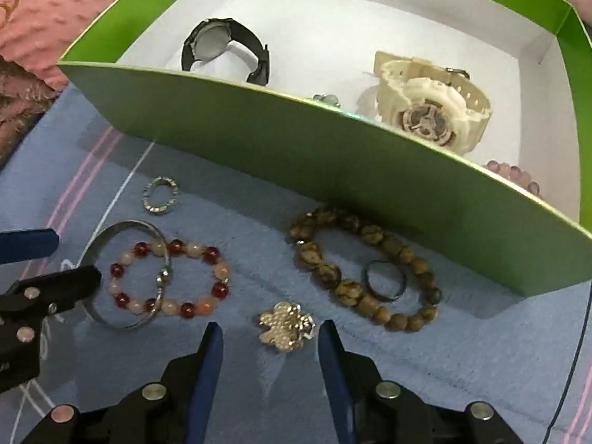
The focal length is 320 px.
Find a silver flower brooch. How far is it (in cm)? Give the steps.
Location: (286, 327)
Endpoints: (261, 341), (308, 313)
Apparent size = sqrt((308 - 261)^2 + (341 - 313)^2) = 55 px
Physical size ≈ 2.5 cm
Depth = focal length * physical size / apparent size = 320 * 2.5 / 55 = 14.5 cm
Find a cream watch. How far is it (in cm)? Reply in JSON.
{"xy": [429, 108], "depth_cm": 12.3}
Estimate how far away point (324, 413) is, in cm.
13.1
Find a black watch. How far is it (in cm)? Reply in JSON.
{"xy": [221, 46], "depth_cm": 18.7}
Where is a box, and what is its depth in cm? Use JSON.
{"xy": [330, 155], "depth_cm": 11.2}
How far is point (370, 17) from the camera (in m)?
0.189
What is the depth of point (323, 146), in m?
0.108
